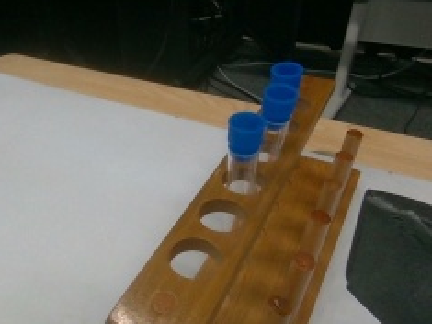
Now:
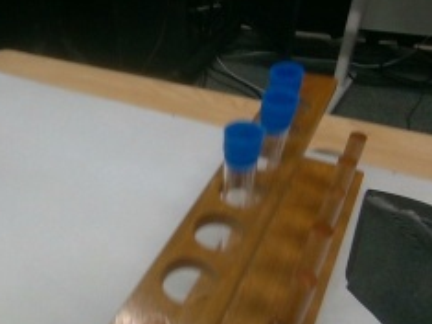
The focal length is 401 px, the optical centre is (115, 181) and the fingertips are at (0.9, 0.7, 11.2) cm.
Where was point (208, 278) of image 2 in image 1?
[212, 259]
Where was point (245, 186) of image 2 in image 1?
[247, 177]
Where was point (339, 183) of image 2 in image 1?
[336, 176]
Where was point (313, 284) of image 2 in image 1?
[311, 265]
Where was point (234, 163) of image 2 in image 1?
[237, 153]
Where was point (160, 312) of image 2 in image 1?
[168, 286]
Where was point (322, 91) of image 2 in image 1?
[321, 90]
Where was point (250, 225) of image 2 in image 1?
[252, 211]
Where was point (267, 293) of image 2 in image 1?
[267, 281]
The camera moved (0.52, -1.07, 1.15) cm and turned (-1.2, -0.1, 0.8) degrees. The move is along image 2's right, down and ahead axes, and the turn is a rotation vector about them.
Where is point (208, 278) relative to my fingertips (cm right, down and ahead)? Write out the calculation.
Same point in image 1: (212, 259)
Lens distortion: small
Without the rotation = (212, 259) rotated by (1.2, 0.1, -0.8) degrees = (213, 249)
Shift in y = 249 − 278 = -29 px
Pixels from centre = 249 − 181 = 68 px
Depth = (focal length × move down − pixels from centre × move ahead) ÷ shift = (401 × (-1.07) − 68 × 1.15) ÷ (-29) = (-429.07 − 78.2) ÷ (-29) = -507.27 ÷ (-29) = 17.5 cm
Right of the camera = (x − centre x) × depth ÷ focal length = (208 − 115) × 17.5 ÷ 401 = 4.1 cm
Down from the camera = (y − centre y) × depth ÷ focal length = (278 − 181) × 17.5 ÷ 401 = 4.2 cm
Offset = (right, down, depth) − fingertips = (4.1, 4.2, 17.5) − (0.9, 0.7, 11.2) = (3.2, 3.5, 6.3) cm
Between the fingers? no
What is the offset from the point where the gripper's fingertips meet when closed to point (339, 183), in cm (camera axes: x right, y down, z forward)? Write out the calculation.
Same point in image 1: (336, 176)
Lens distortion: small
Without the rotation = (336, 176) rotated by (1.2, 0.1, -0.8) degrees = (337, 164)
Shift in y = 164 − 183 = -19 px
Pixels from centre = 164 − 181 = -17 px
Depth = (focal length × move down − pixels from centre × move ahead) ÷ shift = (401 × (-1.07) − (-17) × 1.15) ÷ (-19) = (-429.07 − (-19.55)) ÷ (-19) = -409.52 ÷ (-19) = 21.6 cm
Right of the camera = (x − centre x) × depth ÷ focal length = (339 − 115) × 21.6 ÷ 401 = 12.1 cm
Down from the camera = (y − centre y) × depth ÷ focal length = (183 − 181) × 21.6 ÷ 401 = 0.1 cm
Offset = (right, down, depth) − fingertips = (12.1, 0.1, 21.6) − (0.9, 0.7, 11.2) = (11.2, -0.6, 10.4) cm
Between the fingers? no
